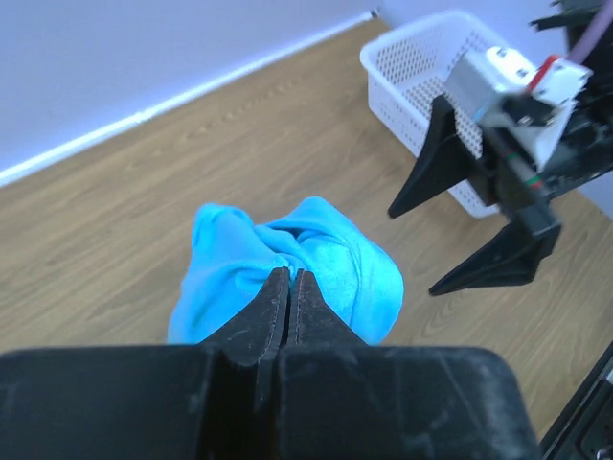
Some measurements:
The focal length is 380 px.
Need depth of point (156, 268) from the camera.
49.0 cm

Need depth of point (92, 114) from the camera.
54.6 cm

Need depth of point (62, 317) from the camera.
44.8 cm

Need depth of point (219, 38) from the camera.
59.8 cm

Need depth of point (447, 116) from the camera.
28.0 cm

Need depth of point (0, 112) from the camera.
46.2 cm

